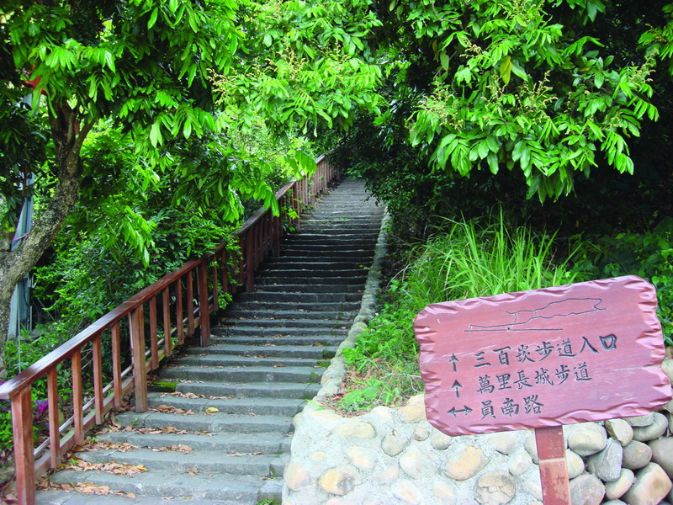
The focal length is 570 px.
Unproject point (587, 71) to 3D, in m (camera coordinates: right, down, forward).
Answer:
(1.84, -1.33, 4.18)

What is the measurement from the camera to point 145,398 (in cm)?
540

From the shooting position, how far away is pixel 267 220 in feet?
31.6

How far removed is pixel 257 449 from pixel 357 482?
1350mm

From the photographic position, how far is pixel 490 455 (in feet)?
12.0

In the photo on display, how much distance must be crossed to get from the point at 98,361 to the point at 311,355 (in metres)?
2.37

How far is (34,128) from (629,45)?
561 cm

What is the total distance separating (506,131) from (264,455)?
319cm

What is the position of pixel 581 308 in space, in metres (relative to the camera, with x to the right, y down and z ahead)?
(1.11, 0.25, 2.58)

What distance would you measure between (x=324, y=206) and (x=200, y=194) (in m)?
8.84

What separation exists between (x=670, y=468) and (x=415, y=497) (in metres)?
1.78

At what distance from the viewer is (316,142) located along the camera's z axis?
933 cm

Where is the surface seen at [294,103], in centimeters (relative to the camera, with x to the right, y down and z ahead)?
(-30, -105, 398)

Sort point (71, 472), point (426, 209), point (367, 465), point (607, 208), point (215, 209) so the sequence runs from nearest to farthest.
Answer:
point (367, 465) < point (71, 472) < point (607, 208) < point (215, 209) < point (426, 209)

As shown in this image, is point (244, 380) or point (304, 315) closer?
point (244, 380)

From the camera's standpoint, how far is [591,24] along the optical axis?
4910 millimetres

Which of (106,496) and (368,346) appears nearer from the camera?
(106,496)

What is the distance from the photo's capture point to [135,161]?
5.06m

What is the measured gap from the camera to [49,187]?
17.3ft

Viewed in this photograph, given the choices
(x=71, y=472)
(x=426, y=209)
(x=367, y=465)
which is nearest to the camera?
(x=367, y=465)

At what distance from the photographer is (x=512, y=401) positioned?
2.59 m

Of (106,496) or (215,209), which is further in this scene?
(215,209)

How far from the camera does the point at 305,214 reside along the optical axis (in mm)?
12625
